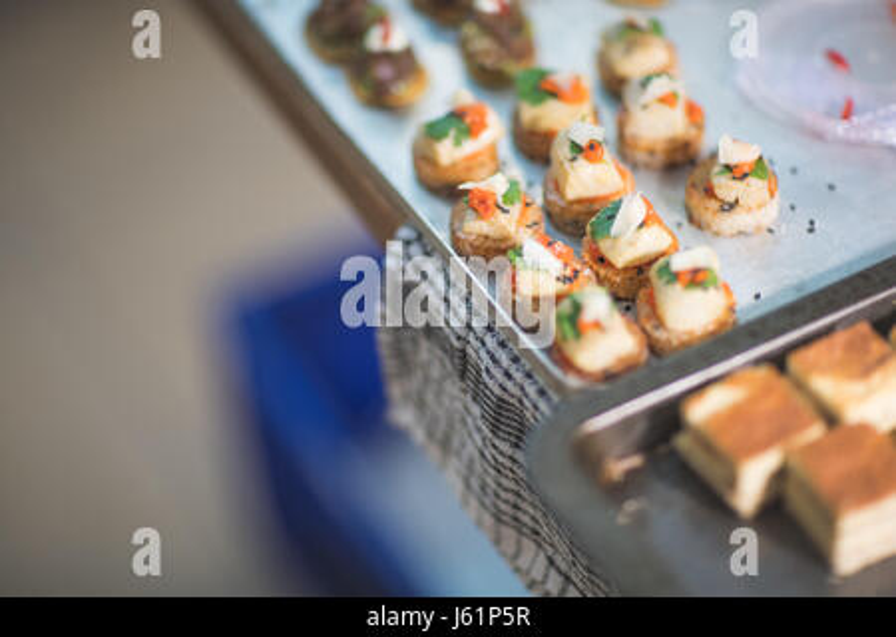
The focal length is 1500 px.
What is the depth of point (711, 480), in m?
0.590
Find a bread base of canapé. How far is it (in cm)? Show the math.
Position in the image: (675, 337)
Edge pixels: (638, 323), (725, 331)
Size in the image = √((725 − 638)² + (331 − 323)²) = 87 px
True size ≈ 3.7 cm
Distance from the camera = focal length × true size ÷ size in the image = 1500 × 3.7 ÷ 87 = 63.8 cm
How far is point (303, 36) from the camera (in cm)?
83.4
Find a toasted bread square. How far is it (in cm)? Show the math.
Position in the image: (745, 434)
Edge pixels: (713, 488), (781, 375)
Size in the image = √((781 − 713)² + (488 − 375)²) = 132 px
True size ≈ 5.1 cm
Distance from the camera = focal length × true size ÷ size in the image = 1500 × 5.1 ÷ 132 = 58.0 cm
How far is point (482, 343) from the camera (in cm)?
66.0
